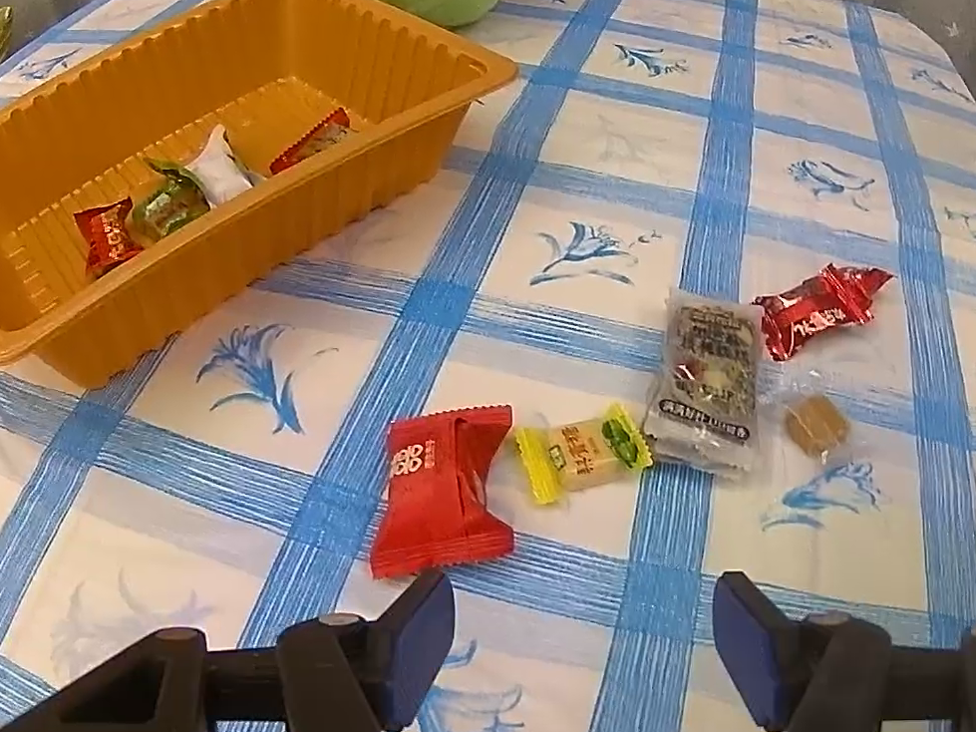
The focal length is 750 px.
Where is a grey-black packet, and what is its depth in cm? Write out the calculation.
Position in the image: (705, 383)
Edges: (661, 374), (756, 393)
Size in pixels = √((756 − 661)² + (393 − 374)²) = 97 px
True size ≈ 3.8 cm
Distance from the camera = focal length × true size / size in pixels = 750 × 3.8 / 97 = 29.4 cm
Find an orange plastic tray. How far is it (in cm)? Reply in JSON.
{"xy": [446, 119], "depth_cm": 33.5}
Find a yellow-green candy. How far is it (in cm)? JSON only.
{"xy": [585, 458], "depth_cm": 26.7}
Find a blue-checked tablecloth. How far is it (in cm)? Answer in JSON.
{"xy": [805, 104], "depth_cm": 47.9}
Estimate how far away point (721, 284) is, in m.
0.352
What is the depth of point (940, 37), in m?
0.690
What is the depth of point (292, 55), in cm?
41.8
